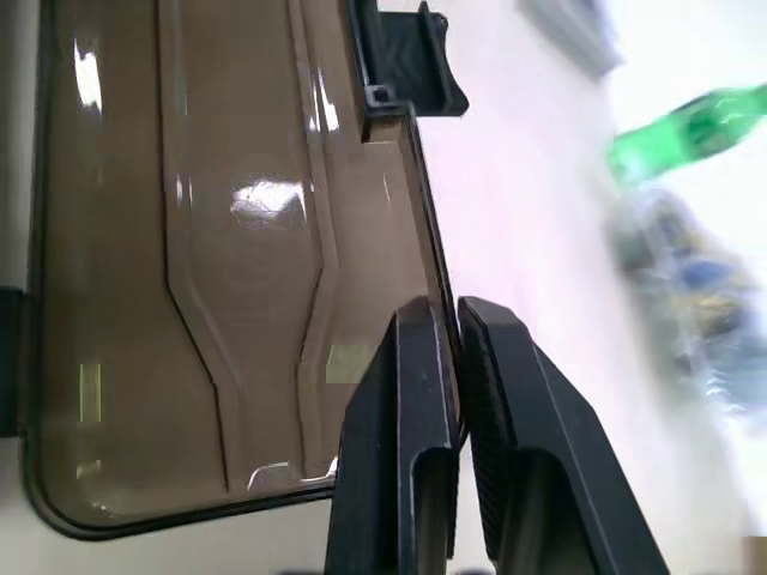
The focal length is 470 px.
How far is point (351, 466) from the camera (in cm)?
6.0
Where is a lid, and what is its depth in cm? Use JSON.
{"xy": [230, 250], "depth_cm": 11.5}
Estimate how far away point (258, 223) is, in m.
0.121
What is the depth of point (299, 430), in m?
0.107
